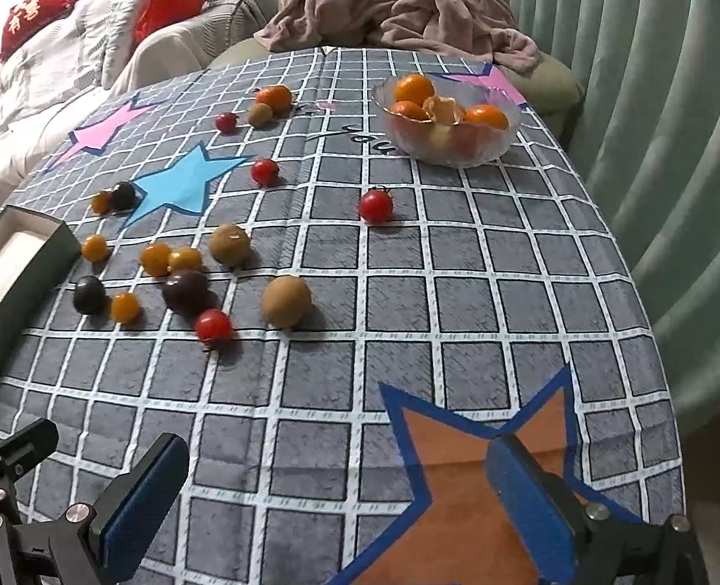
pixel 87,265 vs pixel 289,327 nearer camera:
pixel 289,327
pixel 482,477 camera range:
14 cm
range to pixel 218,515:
13 cm
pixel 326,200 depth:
25 cm
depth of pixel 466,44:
69 cm
